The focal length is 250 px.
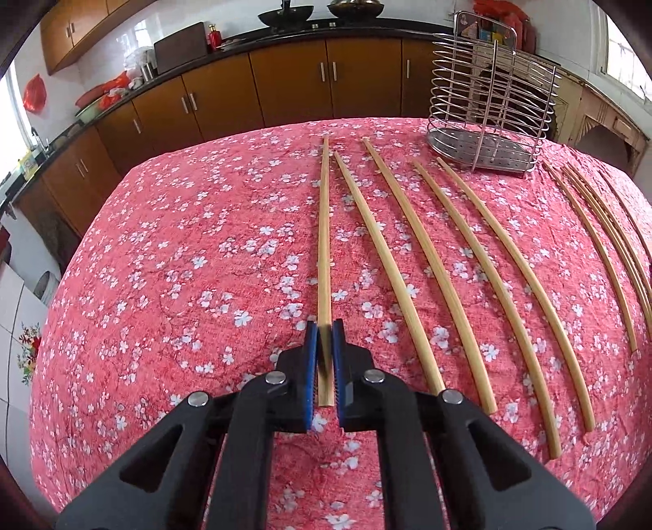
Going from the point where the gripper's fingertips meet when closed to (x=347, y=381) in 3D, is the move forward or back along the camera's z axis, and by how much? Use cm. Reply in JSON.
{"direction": "back", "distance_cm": 5.7}

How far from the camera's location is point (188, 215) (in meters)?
0.200

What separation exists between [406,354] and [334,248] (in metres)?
0.079

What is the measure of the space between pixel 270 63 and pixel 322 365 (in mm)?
1298

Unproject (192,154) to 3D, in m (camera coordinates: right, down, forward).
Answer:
(-0.178, -0.149, 0.281)

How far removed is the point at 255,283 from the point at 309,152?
15.8 centimetres

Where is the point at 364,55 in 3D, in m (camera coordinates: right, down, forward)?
(0.184, -0.996, 0.879)

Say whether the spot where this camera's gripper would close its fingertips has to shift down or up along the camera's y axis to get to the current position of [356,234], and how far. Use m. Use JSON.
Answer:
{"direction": "up", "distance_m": 0.055}

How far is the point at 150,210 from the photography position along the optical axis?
214 mm

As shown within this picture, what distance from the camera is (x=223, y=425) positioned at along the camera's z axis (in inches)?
2.32

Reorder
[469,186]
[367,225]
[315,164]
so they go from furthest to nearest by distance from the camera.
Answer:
[315,164], [469,186], [367,225]

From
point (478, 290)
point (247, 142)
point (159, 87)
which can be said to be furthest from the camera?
point (159, 87)

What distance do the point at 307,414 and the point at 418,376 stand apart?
0.223ft

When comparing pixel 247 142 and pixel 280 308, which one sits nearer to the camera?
pixel 280 308

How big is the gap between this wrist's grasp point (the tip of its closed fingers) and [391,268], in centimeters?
5.2

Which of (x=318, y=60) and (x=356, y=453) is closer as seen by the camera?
(x=356, y=453)

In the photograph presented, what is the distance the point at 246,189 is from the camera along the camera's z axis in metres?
0.211

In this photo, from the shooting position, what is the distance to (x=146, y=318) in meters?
0.139

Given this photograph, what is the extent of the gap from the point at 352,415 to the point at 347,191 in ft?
0.548

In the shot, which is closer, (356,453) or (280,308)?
(356,453)

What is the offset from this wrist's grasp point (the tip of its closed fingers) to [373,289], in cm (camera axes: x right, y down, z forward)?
(2.7, -2.1, 0.9)

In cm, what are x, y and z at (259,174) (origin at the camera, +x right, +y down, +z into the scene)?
(-6.3, -8.6, 22.3)

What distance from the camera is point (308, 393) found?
0.071 m

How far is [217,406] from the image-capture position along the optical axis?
6.3cm

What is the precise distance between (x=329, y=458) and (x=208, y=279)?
0.128m

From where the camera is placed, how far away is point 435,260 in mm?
142

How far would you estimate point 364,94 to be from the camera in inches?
41.59
